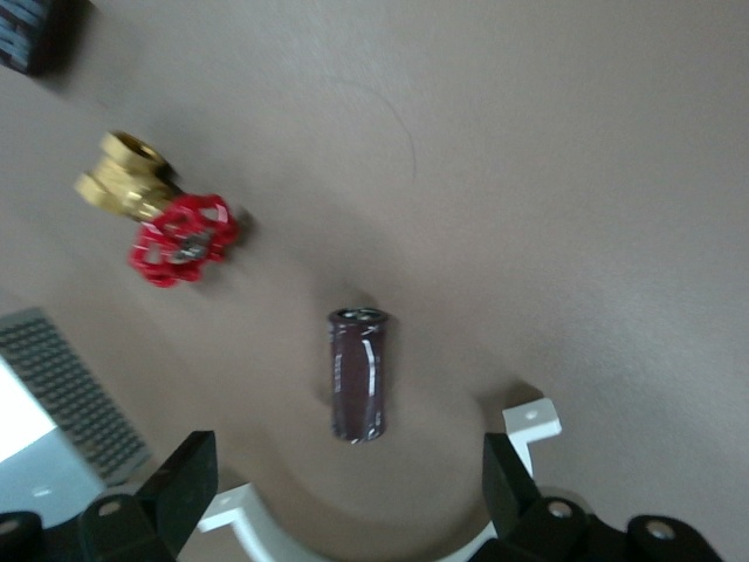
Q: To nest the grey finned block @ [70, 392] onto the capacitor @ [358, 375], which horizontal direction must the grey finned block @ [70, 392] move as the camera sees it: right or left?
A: right
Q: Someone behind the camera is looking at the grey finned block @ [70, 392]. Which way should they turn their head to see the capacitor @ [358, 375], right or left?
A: right
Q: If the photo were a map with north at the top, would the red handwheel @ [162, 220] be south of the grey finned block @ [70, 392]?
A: no
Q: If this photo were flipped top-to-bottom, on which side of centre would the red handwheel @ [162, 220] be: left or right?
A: left
